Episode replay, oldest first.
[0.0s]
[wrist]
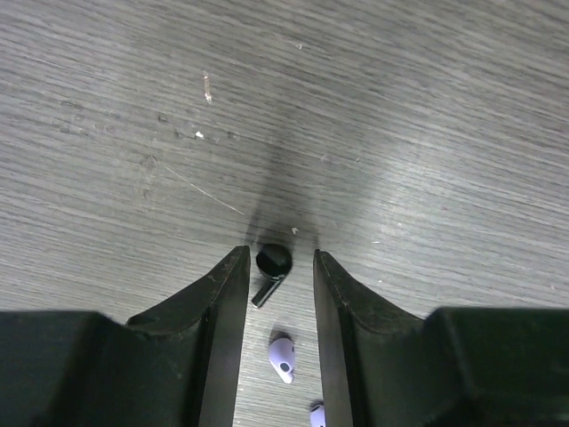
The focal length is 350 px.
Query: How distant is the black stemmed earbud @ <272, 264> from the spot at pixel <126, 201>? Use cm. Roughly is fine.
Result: 7 cm.
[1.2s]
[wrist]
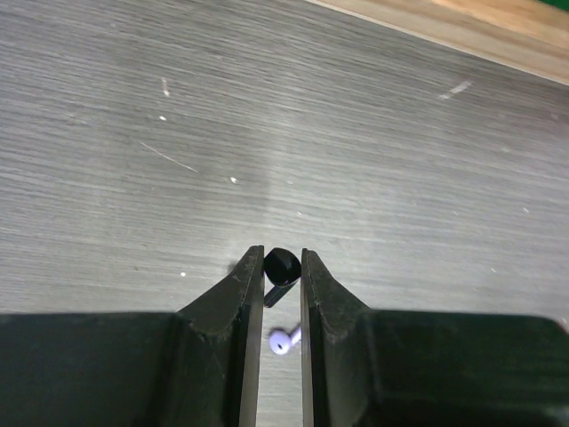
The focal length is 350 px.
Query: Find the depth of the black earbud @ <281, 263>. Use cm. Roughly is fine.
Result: 13 cm.
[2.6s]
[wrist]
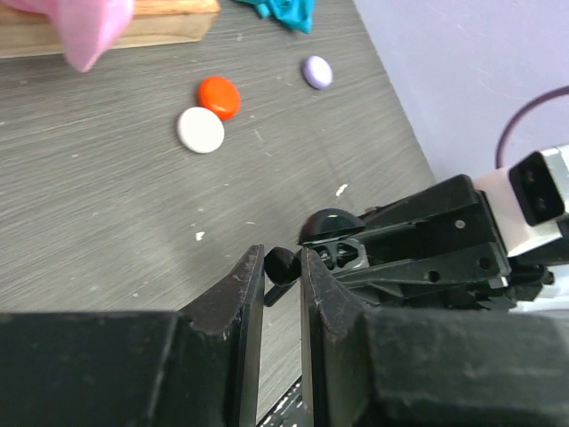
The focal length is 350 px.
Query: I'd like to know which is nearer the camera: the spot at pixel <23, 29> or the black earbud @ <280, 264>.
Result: The black earbud @ <280, 264>.
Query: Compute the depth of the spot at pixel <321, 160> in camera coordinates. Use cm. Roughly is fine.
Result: 49 cm.
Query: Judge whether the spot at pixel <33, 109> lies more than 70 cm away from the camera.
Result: No.
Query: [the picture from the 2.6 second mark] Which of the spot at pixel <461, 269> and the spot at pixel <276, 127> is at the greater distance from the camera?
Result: The spot at pixel <276, 127>.
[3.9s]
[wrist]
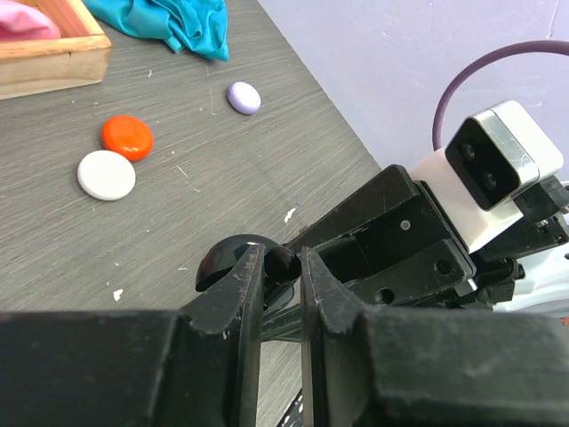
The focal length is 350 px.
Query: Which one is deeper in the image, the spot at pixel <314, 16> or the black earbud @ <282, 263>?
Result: The spot at pixel <314, 16>.
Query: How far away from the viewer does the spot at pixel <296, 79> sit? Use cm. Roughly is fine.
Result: 62 cm.
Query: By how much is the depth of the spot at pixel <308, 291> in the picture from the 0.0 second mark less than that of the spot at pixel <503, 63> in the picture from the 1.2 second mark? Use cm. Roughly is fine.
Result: 6 cm.
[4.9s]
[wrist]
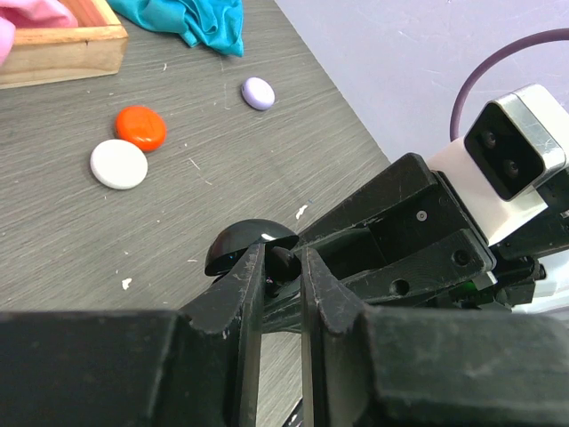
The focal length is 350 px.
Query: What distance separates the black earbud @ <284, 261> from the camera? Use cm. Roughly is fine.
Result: 16 cm.
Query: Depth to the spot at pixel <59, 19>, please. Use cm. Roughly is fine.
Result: 32 cm.
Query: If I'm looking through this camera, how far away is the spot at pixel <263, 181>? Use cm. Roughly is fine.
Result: 44 cm.
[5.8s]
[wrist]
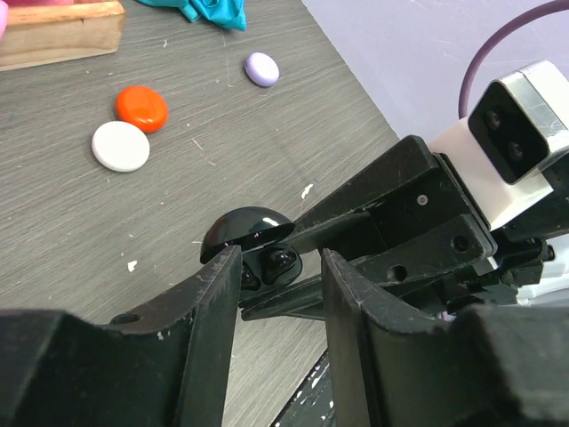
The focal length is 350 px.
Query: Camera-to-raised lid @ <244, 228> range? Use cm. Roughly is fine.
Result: 15 cm.
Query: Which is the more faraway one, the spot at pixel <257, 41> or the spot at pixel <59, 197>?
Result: The spot at pixel <257, 41>.
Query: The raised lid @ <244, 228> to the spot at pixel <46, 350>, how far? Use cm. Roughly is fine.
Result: 12 cm.
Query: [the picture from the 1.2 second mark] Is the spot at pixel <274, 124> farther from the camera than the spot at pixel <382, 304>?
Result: No.
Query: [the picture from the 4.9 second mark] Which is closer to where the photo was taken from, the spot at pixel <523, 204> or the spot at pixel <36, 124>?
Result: The spot at pixel <523, 204>.
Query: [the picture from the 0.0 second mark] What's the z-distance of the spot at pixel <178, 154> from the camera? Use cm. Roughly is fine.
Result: 14 cm.
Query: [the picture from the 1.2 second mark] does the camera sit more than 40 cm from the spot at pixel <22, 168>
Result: No.
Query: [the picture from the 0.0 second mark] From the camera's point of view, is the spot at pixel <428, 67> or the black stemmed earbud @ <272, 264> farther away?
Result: The black stemmed earbud @ <272, 264>.
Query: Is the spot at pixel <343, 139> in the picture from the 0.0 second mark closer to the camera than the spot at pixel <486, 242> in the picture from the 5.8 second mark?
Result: Yes.
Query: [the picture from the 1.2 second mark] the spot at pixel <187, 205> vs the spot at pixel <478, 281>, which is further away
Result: The spot at pixel <478, 281>.
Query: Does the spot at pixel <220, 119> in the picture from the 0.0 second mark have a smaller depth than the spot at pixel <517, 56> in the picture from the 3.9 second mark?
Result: Yes.
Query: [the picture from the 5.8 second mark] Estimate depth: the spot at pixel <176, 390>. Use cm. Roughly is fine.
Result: 6 cm.
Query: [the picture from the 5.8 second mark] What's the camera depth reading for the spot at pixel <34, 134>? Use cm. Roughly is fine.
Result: 30 cm.
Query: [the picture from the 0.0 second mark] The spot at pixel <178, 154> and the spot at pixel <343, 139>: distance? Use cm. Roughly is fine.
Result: 6 cm.
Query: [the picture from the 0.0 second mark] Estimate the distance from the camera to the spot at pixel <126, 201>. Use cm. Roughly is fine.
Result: 15 cm.
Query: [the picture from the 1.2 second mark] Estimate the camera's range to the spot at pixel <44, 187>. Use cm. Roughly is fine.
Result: 21 cm.
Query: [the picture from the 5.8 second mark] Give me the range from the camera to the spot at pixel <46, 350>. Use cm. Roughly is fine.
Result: 3 cm.
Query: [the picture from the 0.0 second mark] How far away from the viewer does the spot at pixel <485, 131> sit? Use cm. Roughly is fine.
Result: 13 cm.
